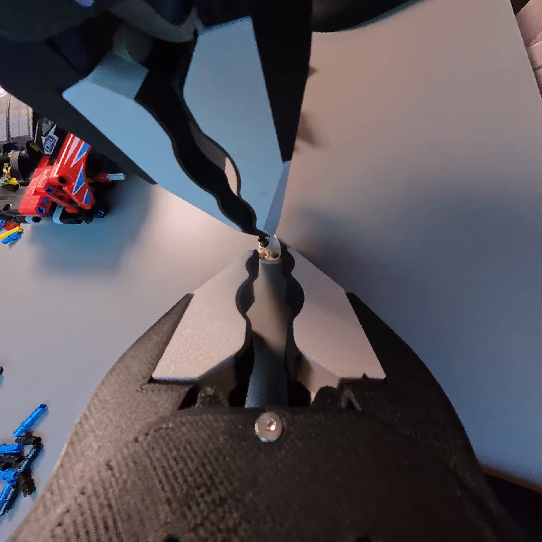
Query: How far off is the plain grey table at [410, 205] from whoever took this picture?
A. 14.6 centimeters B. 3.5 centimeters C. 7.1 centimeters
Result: A
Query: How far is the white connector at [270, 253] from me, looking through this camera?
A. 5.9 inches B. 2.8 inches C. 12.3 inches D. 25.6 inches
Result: A
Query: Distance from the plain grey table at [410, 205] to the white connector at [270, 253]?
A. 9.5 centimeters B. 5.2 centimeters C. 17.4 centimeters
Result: A
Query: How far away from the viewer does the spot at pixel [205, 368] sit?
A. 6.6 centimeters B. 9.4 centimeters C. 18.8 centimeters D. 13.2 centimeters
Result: A
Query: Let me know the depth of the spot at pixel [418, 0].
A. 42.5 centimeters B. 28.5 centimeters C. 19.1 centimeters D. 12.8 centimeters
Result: C
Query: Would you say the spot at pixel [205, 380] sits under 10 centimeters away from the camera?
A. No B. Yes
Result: B
